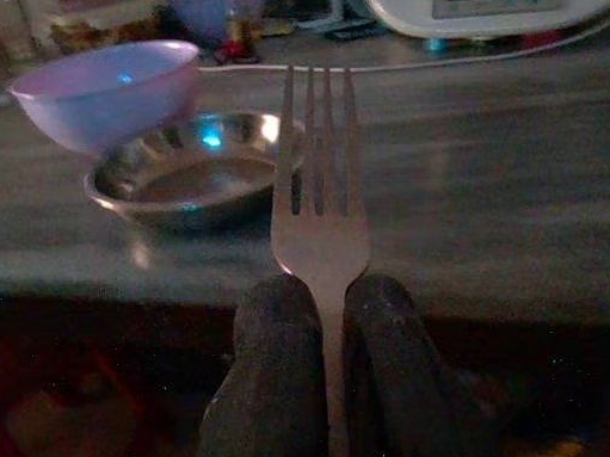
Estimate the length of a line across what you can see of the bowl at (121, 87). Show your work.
Real size ~ 12.3 cm
Opposite edges: (38, 125), (197, 53)
Size in the image = sqrt((197 - 38)**2 + (125 - 53)**2) = 175 px
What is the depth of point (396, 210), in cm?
27.3
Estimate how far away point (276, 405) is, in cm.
6.3
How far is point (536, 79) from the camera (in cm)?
42.3
